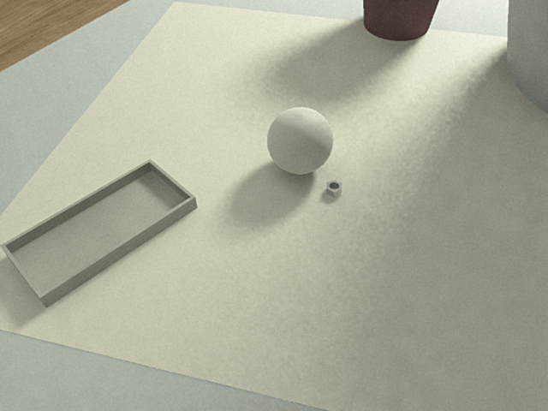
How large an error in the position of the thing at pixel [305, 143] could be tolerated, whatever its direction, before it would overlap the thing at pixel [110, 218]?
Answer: 5.5 centimetres
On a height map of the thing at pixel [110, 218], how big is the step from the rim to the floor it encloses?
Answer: 0.8 centimetres
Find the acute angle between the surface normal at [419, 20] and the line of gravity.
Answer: 82 degrees
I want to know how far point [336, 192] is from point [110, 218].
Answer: 14.2 centimetres
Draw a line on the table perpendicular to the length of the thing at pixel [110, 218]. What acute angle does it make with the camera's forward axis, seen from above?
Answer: 44 degrees
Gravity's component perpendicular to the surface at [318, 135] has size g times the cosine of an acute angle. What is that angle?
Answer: 49 degrees
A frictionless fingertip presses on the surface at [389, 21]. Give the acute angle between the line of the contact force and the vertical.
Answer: 82 degrees
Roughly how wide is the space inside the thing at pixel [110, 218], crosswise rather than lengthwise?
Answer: 4.4 centimetres
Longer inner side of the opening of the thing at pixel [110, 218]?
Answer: 9.8 centimetres
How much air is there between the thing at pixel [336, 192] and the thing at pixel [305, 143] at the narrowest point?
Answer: 1.1 centimetres
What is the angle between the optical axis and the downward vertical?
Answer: 42 degrees
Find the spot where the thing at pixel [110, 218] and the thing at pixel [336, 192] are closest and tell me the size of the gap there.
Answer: 8.2 centimetres
